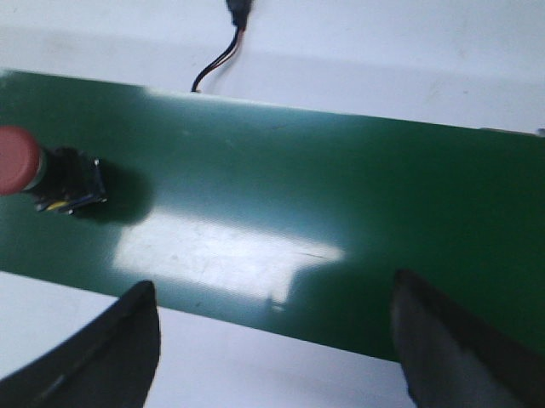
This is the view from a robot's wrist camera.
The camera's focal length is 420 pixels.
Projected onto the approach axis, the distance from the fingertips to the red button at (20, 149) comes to 9 centimeters.
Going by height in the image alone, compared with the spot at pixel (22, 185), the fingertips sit lower.
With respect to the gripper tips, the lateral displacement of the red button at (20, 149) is 12 centimeters left.
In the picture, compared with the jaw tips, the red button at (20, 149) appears higher.
